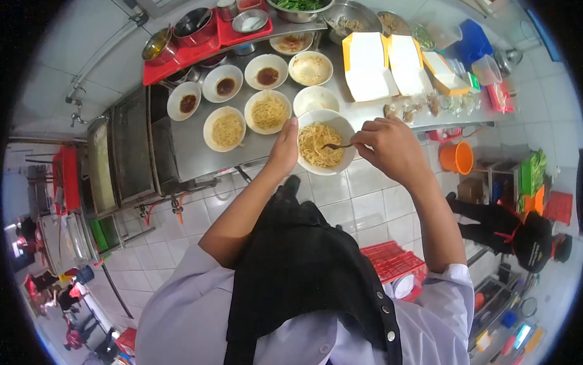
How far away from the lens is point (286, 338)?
155 mm

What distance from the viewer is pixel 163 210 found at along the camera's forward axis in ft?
5.152

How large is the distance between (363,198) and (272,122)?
1177mm

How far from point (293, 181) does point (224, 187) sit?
59.4 cm

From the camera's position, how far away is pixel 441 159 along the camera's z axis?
148.7 cm

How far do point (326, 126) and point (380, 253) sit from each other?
1.273 meters

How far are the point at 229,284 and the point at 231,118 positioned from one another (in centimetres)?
54.0

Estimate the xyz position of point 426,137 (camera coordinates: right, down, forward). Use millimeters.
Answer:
(1276, -450, 1462)

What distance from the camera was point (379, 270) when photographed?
3.772 feet

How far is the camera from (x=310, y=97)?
2.086ft

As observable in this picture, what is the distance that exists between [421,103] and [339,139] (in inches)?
20.77

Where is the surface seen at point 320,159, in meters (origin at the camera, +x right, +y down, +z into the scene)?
(0.065, -0.052, 0.430)

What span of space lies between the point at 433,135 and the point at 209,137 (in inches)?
73.85

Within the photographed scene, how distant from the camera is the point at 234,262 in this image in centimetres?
31.1

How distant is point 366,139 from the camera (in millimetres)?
312

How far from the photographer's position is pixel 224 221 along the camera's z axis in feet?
1.273

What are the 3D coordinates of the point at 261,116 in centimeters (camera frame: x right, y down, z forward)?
(-10.1, -22.5, 62.6)

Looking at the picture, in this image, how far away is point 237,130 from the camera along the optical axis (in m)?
0.632
